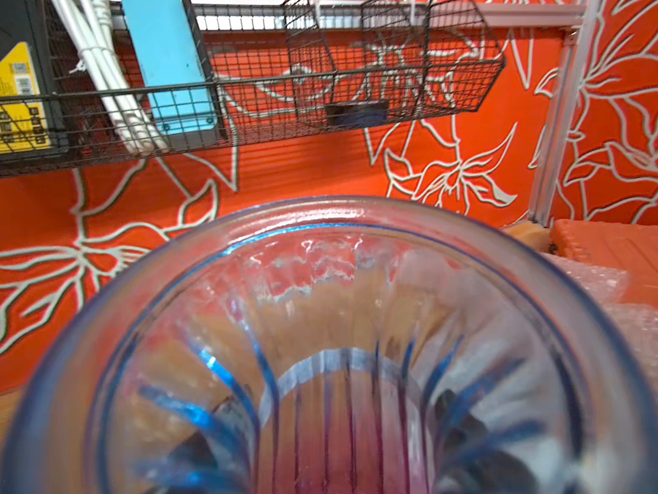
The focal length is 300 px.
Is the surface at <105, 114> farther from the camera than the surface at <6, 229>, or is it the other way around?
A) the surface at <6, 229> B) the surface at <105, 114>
A
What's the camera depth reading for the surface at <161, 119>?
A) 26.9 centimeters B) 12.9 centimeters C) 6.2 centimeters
A
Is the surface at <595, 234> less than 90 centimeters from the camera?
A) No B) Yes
B
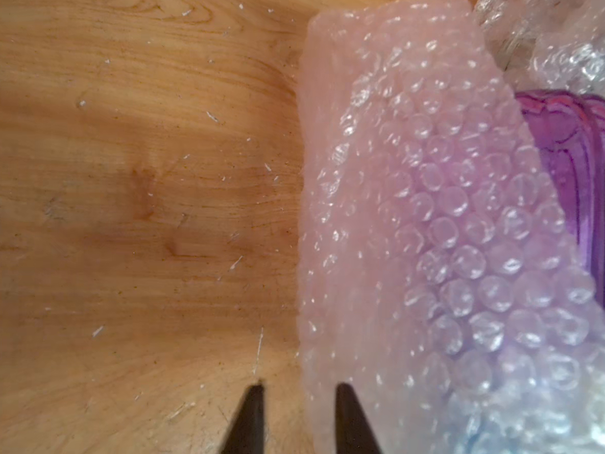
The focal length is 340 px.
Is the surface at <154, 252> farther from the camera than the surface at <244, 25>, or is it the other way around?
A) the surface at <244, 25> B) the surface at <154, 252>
A
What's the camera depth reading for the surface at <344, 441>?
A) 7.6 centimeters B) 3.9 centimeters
A
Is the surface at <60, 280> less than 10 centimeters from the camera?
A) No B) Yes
A
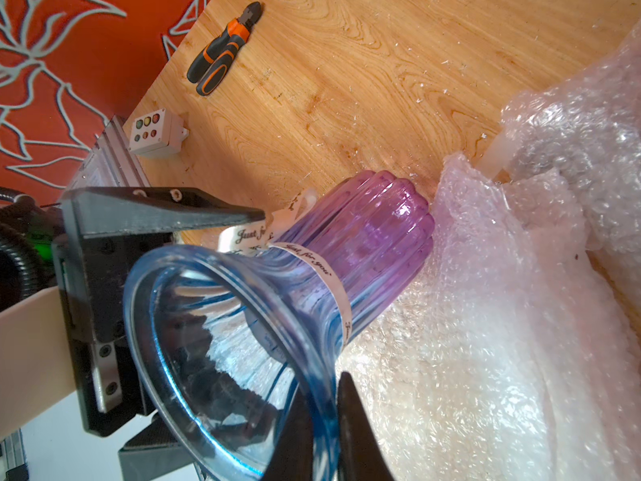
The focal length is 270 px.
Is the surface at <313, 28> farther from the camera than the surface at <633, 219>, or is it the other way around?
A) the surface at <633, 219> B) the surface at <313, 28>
B
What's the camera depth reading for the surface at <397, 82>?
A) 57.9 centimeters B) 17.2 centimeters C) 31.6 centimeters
C
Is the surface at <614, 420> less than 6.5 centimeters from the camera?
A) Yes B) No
B
